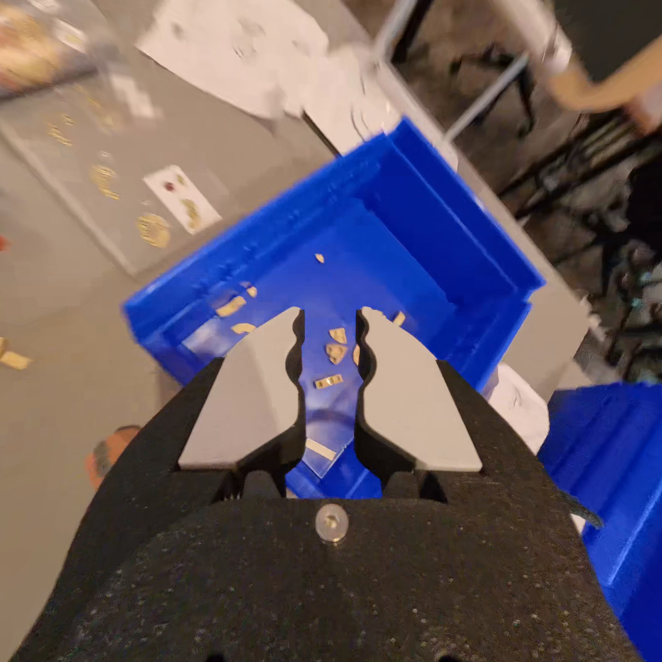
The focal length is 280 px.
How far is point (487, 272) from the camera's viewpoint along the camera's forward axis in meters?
0.301

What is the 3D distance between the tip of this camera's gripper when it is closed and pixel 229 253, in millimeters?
100

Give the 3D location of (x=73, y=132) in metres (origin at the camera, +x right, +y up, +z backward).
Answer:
(-0.235, 0.181, -0.254)

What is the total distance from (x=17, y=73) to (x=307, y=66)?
28.0cm

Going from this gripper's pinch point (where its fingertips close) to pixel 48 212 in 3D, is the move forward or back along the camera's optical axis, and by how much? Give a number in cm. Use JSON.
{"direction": "forward", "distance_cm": 9.5}

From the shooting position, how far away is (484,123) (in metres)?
1.748

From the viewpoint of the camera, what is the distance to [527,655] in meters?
0.037

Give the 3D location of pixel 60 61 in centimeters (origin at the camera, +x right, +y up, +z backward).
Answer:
(-23.5, 23.4, -24.1)

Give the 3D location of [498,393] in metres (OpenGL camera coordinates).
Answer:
(0.182, -0.068, -0.302)

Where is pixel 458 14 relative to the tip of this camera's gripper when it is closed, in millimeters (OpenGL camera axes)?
(866, 2132, -1739)

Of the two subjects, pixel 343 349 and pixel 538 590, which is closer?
pixel 538 590

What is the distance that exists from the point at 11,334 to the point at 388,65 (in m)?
0.536

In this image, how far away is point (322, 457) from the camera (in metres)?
0.270

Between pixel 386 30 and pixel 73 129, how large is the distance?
1.190 ft

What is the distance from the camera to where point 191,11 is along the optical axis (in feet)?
1.000

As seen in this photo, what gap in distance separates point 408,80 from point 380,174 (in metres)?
1.858

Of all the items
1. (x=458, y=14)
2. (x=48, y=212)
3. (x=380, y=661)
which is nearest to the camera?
(x=380, y=661)

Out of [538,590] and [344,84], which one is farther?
[344,84]

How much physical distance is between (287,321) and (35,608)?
28.5 cm

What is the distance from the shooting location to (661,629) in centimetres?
30.8

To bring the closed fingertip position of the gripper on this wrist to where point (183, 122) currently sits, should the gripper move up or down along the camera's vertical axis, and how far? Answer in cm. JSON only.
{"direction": "up", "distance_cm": 20.9}

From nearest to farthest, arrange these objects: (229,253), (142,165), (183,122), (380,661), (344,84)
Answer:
1. (380,661)
2. (229,253)
3. (142,165)
4. (183,122)
5. (344,84)

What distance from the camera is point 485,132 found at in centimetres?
173.4

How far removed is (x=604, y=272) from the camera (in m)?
1.719

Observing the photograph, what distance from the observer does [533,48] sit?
25.0 centimetres

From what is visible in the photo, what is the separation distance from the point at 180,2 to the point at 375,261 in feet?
1.152

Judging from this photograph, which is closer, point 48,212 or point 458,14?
point 48,212
